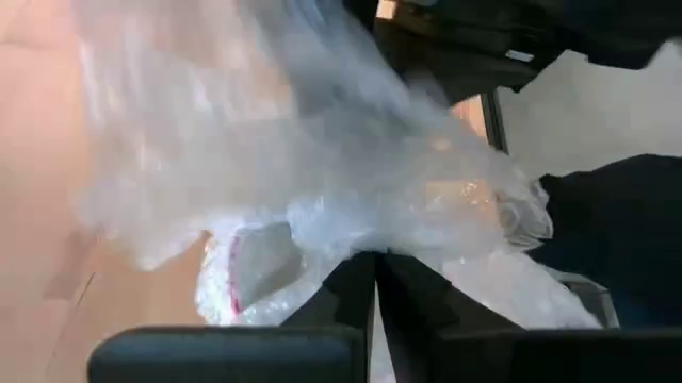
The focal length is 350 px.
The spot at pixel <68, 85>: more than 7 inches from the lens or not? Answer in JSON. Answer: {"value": true}
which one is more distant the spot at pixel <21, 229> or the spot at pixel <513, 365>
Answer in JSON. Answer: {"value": "spot at pixel <21, 229>"}
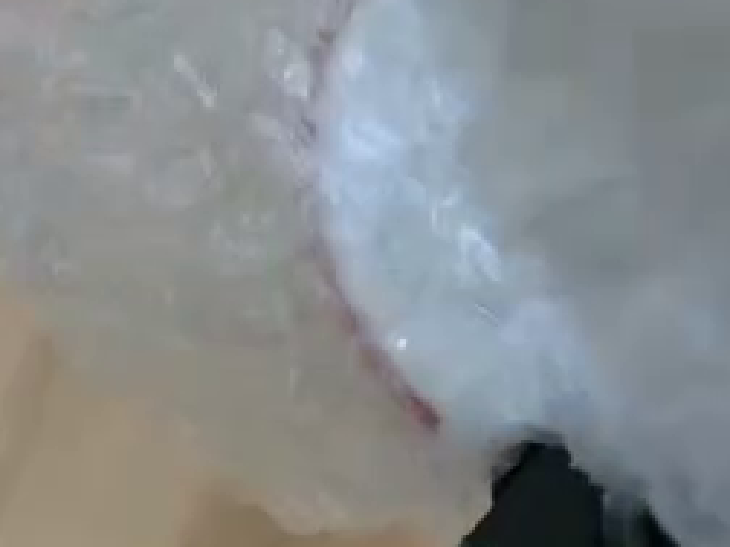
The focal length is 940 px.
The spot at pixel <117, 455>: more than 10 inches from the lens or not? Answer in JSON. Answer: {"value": false}
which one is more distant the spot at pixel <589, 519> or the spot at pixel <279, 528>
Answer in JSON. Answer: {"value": "spot at pixel <279, 528>"}
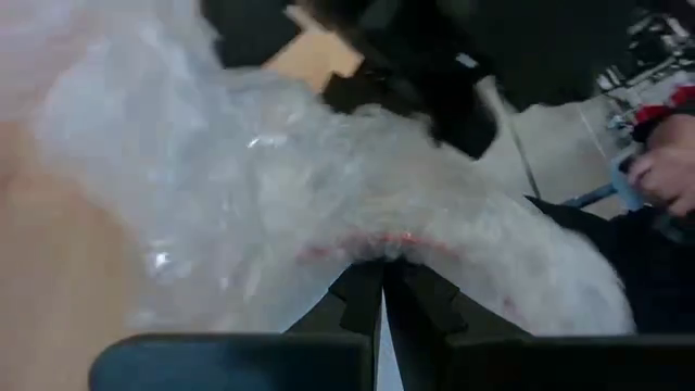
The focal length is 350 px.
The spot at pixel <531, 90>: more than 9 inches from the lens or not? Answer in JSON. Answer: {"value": false}
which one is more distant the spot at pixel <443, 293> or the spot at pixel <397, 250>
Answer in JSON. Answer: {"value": "spot at pixel <397, 250>"}
